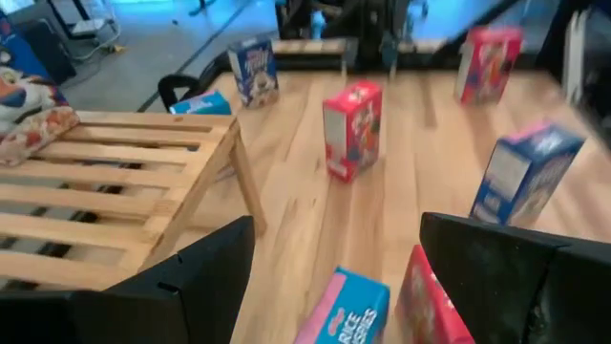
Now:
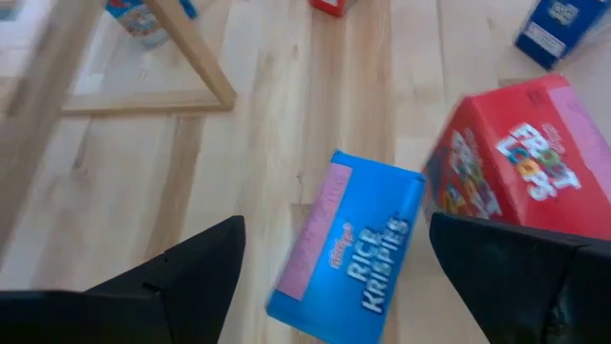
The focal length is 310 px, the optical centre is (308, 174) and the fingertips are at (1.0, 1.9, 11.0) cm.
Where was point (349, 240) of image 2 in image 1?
[341, 318]
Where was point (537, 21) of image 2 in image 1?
[480, 203]
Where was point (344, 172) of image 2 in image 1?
[341, 278]
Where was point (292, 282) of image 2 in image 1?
[303, 341]
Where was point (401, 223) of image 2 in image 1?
[373, 311]
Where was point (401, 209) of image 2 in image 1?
[374, 303]
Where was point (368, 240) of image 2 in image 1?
[352, 319]
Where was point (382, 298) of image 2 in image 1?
out of view
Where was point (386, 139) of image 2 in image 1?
[375, 272]
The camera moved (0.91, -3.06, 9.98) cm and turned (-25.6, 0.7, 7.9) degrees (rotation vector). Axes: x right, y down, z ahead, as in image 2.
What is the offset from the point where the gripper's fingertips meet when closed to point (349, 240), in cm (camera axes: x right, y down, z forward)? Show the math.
Match in image 1: (341, 318)
Lens distortion: small
With the camera's turn undone = (341, 318) rotated by (25.6, -0.7, -7.9) degrees = (343, 166)
Parallax in y = 166 - 240 = -74 px
Pixels from centre = 166 - 174 = -8 px
Depth = (focal length × move down - pixels from centre × move ahead) / parallax = (310 × (-3.06) - (-8) × 9.98) / (-74) = (-948.6 - (-79.84)) / (-74) = -868.76 / (-74) = 11.7 cm
Right of the camera = (x - centre x) × depth / focal length = (349 - 308) × 11.7 / 310 = 1.5 cm
Down from the camera = (y - centre y) × depth / focal length = (240 - 174) × 11.7 / 310 = 2.5 cm
Offset = (right, down, depth) - fingertips = (1.5, 2.5, 11.7) - (1.0, 1.9, 11.0) = (0.5, 0.6, 0.7) cm
Between the fingers? maybe
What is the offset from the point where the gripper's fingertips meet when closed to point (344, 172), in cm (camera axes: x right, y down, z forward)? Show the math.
Match in image 1: (341, 278)
Lens distortion: small
With the camera's turn undone = (341, 278) rotated by (25.6, -0.7, -7.9) degrees = (340, 131)
Parallax in y = 131 - 172 = -41 px
Pixels from centre = 131 - 174 = -43 px
Depth = (focal length × move down - pixels from centre × move ahead) / parallax = (310 × (-3.06) - (-43) × 9.98) / (-41) = (-948.6 - (-429.14)) / (-41) = -519.46 / (-41) = 12.7 cm
Right of the camera = (x - centre x) × depth / focal length = (344 - 308) × 12.7 / 310 = 1.5 cm
Down from the camera = (y - centre y) × depth / focal length = (172 - 174) × 12.7 / 310 = -0.1 cm
Offset = (right, down, depth) - fingertips = (1.5, -0.1, 12.7) - (1.0, 1.9, 11.0) = (0.5, -2.0, 1.7) cm
Between the fingers? no
